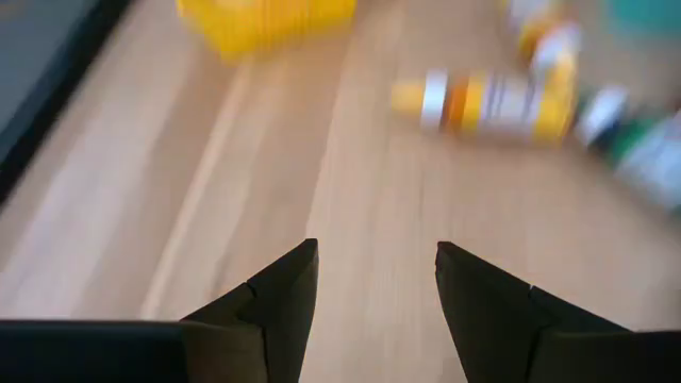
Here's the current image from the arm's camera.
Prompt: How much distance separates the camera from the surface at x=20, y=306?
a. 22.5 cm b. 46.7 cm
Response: a. 22.5 cm

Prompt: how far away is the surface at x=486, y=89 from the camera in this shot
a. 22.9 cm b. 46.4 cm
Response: a. 22.9 cm

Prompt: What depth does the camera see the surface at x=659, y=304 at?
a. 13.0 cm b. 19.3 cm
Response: b. 19.3 cm

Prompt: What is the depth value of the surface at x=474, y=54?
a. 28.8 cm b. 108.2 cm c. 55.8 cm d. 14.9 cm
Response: a. 28.8 cm

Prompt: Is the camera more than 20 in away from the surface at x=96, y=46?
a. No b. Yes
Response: a. No

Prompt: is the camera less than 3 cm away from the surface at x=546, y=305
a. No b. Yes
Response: a. No

